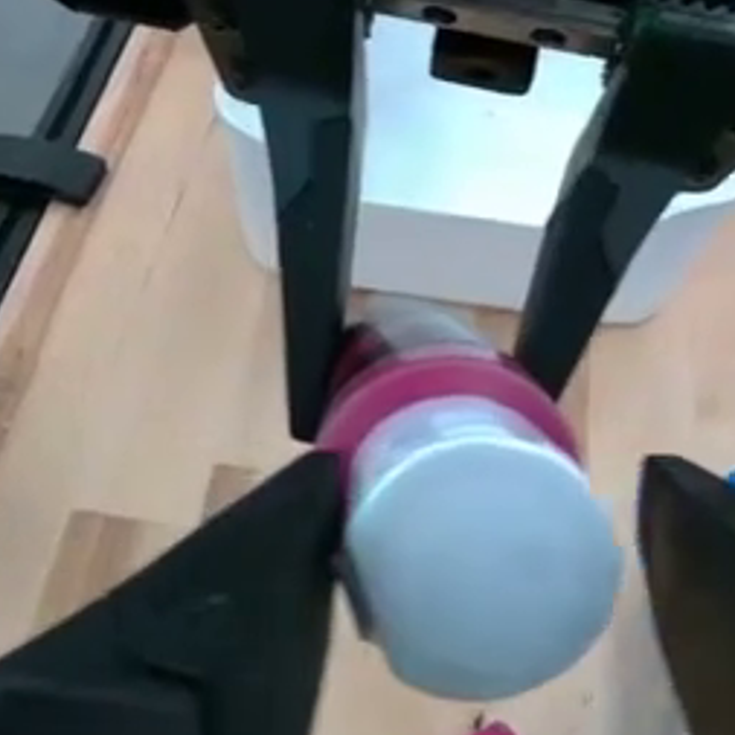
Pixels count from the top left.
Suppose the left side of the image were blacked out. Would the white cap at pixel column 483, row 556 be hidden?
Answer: no
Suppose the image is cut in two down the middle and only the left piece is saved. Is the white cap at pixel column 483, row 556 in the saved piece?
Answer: no
